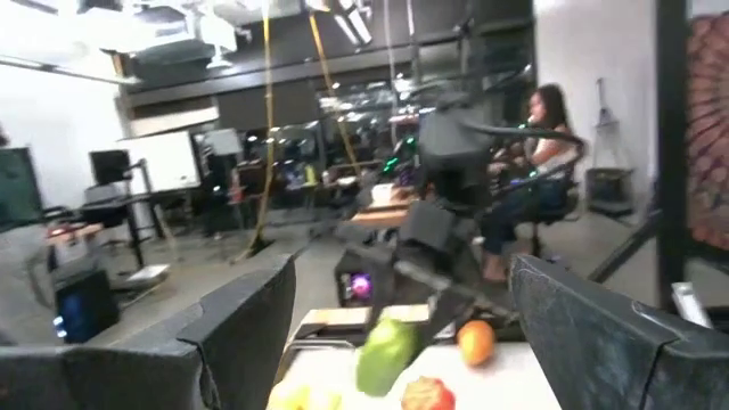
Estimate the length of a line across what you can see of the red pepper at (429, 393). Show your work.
Actual size ~ 7.1 cm
Edges: (404, 393), (452, 393)
Apparent size = 452 - 404 = 48 px
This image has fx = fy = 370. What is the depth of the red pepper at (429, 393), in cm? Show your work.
Depth = focal length * actual size / apparent size = 370 * 7.1 / 48 = 54.7 cm
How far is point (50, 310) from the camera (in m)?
2.383
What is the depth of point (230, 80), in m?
5.044
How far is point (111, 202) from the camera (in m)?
3.551
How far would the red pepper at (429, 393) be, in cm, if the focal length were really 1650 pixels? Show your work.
Depth = focal length * actual size / apparent size = 1650 * 7.1 / 48 = 244.1 cm
